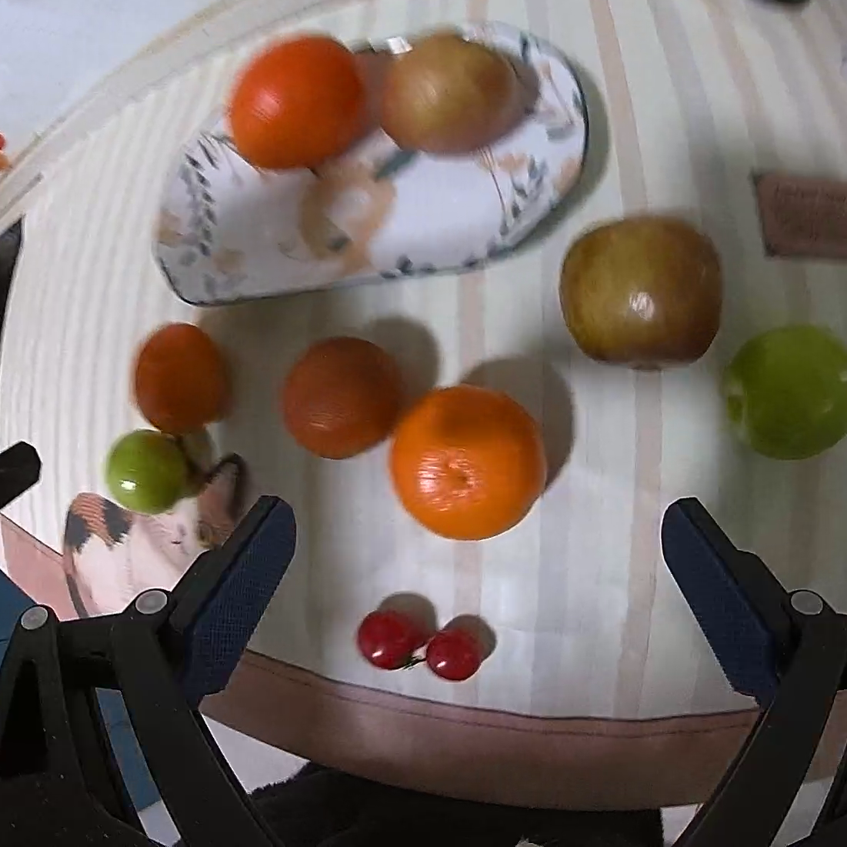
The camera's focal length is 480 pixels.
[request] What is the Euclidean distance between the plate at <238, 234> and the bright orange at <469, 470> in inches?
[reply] ~8.4 in
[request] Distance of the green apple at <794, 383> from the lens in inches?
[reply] Around 5.7 in.
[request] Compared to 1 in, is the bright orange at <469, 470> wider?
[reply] yes
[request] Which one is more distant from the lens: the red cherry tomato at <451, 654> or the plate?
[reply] My answer is the plate.
